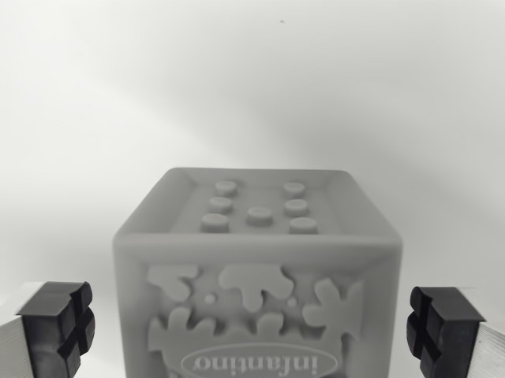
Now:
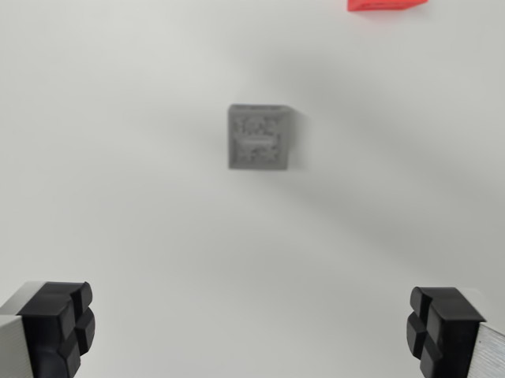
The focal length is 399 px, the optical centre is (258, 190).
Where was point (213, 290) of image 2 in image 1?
out of view
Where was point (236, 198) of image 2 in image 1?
out of view
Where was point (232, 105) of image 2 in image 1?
[169, 177]
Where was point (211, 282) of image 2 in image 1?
out of view
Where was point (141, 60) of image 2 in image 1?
out of view
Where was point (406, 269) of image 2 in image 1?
out of view
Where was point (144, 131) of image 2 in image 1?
out of view
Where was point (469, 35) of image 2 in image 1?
out of view
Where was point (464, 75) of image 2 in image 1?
out of view
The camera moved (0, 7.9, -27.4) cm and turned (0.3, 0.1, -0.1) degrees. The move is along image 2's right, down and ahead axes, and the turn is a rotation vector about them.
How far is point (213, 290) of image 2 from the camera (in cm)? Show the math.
Match in image 1: out of view, so can't triangulate
Depth by eye ≈ 45.4 cm
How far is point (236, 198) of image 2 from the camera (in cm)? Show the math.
Match in image 1: out of view, so can't triangulate
Depth by eye ≈ 42.3 cm
